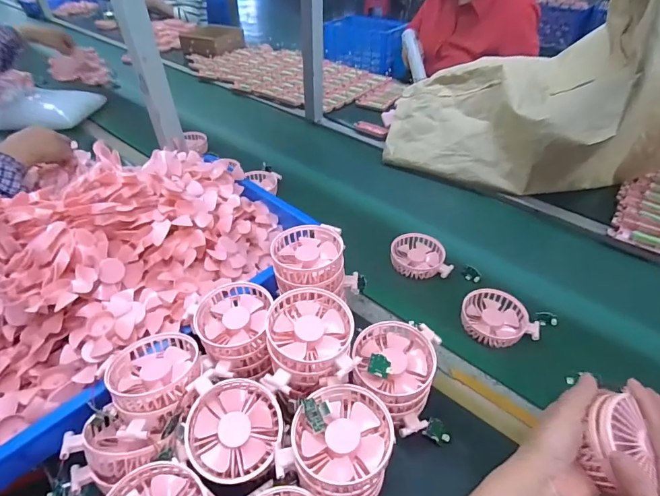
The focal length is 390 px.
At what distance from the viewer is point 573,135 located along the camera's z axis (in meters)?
0.710

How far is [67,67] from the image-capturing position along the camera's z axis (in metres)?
1.271

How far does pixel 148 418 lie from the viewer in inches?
14.84

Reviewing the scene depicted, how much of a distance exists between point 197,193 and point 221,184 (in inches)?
2.23

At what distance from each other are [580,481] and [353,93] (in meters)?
1.132

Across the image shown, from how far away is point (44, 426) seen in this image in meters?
0.406

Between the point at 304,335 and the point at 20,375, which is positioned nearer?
the point at 304,335

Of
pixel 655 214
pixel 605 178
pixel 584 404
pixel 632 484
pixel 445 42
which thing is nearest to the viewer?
pixel 632 484

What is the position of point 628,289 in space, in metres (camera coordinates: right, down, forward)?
(0.563, 0.078, 0.728)

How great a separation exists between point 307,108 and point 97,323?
814 mm

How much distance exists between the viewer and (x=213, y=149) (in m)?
1.002

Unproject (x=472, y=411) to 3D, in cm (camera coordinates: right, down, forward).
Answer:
(17.5, 20.1, 47.4)

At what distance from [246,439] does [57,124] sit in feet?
3.392

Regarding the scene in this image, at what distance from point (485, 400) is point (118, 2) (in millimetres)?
786

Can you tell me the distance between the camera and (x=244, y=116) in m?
1.117

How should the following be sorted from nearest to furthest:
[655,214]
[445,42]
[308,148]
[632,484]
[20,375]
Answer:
[632,484] < [20,375] < [655,214] < [308,148] < [445,42]

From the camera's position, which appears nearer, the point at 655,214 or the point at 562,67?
the point at 655,214

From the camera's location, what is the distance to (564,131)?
723mm

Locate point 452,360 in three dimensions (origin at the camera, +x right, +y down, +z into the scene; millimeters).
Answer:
(167, 153, 527)

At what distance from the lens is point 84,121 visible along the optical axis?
1085mm

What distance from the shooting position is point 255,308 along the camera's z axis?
0.457m

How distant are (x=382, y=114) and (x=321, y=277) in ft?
2.485

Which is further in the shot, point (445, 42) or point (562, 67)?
point (445, 42)
